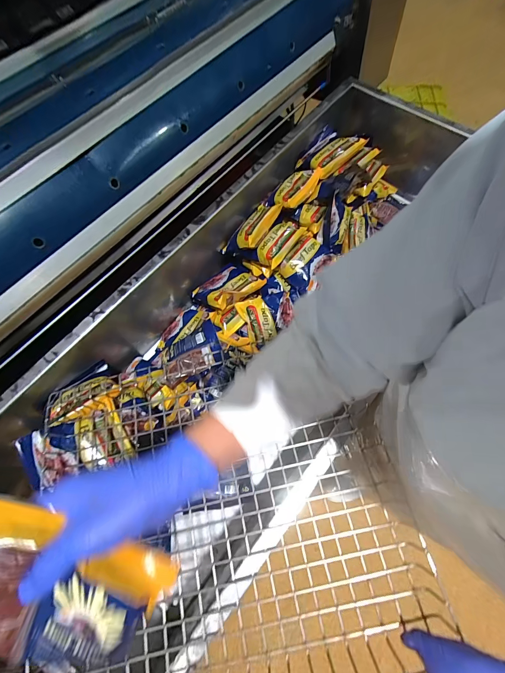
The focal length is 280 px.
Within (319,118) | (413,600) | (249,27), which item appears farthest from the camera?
(319,118)

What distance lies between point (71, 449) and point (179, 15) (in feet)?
2.922

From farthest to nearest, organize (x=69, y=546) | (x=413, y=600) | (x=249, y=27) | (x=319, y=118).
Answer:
(x=319, y=118) > (x=249, y=27) > (x=413, y=600) > (x=69, y=546)

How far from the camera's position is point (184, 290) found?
0.748m

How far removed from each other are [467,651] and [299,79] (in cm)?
99.1

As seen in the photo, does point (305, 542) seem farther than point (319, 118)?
No

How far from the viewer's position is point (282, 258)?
0.663m

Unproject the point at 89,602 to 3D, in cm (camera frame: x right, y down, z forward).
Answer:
(-10.7, 17.4, 18.6)

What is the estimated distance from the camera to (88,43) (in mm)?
566

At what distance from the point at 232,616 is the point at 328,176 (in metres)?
0.885

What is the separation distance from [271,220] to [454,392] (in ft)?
1.908

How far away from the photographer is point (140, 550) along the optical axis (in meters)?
0.203

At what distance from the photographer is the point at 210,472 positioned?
0.222 m

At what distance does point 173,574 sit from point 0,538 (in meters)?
0.116

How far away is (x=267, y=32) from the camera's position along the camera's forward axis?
588mm

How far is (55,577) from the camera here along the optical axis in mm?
184

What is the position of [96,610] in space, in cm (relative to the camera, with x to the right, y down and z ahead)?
(-10.2, 17.9, 18.5)

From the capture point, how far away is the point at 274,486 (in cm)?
43.6

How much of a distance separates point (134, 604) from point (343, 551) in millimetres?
314

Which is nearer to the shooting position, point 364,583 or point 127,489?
point 127,489

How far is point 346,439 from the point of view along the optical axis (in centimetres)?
44.5

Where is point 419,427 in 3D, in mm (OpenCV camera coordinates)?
(145, 79, 247)

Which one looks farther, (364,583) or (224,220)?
(224,220)
